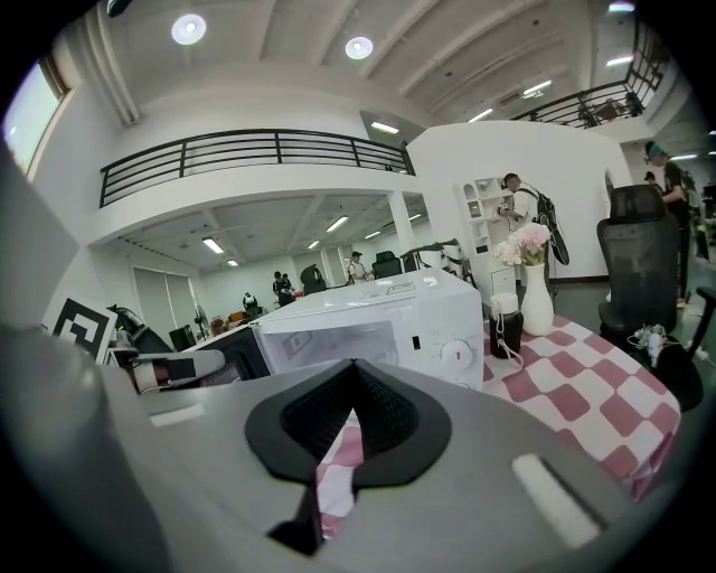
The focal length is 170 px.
From this vantage point, how far off is point (292, 177) in feet?
Answer:
7.1ft
Where along the depth axis is the microwave located at (380, 319), counting from the camera in feet?
Answer:
0.8ft
